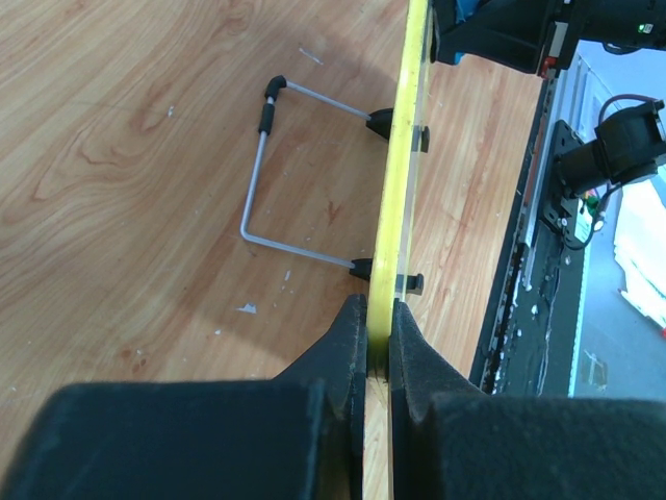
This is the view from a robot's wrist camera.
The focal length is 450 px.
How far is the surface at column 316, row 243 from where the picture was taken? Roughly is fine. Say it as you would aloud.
Thirty-nine centimetres
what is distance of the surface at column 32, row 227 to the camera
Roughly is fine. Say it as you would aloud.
Twenty-nine centimetres
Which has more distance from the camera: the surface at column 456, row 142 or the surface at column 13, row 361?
The surface at column 456, row 142
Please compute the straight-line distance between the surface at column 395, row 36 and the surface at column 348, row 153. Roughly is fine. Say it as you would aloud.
Eighteen centimetres
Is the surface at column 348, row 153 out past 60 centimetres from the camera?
No
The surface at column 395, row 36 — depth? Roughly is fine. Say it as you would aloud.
Fifty-one centimetres
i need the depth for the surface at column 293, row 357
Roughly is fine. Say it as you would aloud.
Thirty-five centimetres
